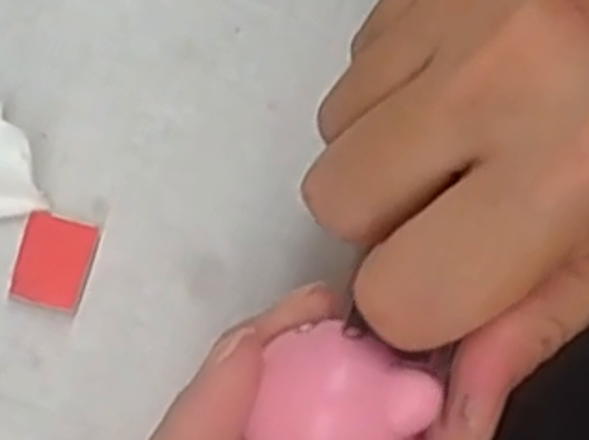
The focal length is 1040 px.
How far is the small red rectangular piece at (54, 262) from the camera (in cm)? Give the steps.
Edge pixels: (67, 218), (40, 309)
True span: about 2.4 cm
Apparent span = sqrt((67 - 40)^2 + (309 - 218)^2) = 95 px
Depth = focal length * true span / apparent span = 1040 * 2.4 / 95 = 26.3 cm
